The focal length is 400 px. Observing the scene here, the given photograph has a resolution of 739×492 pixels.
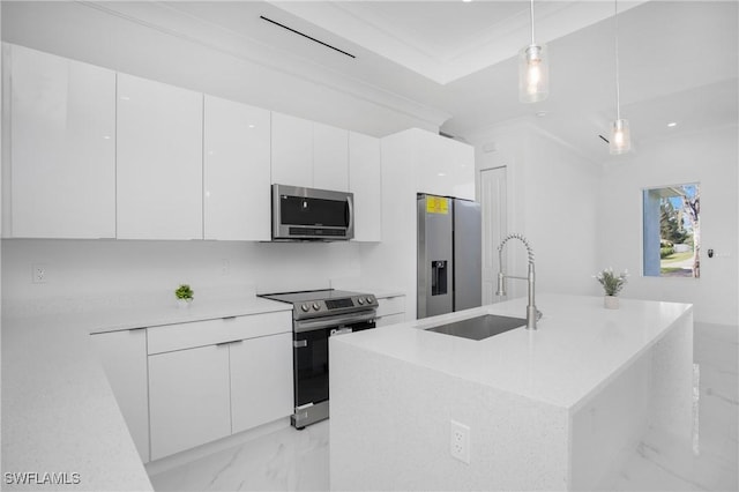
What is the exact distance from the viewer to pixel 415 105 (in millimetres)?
4203

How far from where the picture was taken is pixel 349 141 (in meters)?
3.47

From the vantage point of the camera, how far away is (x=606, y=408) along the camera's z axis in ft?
6.83

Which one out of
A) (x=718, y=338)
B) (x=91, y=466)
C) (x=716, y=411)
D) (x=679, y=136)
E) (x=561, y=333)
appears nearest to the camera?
(x=91, y=466)

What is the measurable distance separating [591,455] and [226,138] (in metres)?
2.82

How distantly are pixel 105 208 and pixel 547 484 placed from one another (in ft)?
8.09

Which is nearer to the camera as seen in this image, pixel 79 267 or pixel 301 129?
pixel 79 267

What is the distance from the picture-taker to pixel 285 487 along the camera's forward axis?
2057 millimetres

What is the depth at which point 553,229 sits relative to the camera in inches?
225

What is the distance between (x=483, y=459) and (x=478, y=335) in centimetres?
97

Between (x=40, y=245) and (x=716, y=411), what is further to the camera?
(x=716, y=411)

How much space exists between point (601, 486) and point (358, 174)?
2.74 meters

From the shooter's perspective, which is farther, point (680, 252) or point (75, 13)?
point (680, 252)

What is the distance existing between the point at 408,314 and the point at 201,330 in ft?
5.87

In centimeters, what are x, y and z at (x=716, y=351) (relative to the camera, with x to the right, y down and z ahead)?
(394, 120, 450)

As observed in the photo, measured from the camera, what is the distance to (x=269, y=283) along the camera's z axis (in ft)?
10.9

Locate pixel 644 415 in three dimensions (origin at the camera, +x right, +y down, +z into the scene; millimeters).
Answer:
(1834, 1126, 2641)

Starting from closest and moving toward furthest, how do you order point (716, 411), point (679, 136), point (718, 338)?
1. point (716, 411)
2. point (718, 338)
3. point (679, 136)

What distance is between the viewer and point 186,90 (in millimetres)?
2539

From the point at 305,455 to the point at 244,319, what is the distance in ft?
2.96

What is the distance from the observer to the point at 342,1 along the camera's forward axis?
2848mm

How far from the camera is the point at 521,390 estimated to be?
1157 millimetres

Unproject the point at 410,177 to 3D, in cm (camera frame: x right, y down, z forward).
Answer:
(36, -61, 352)
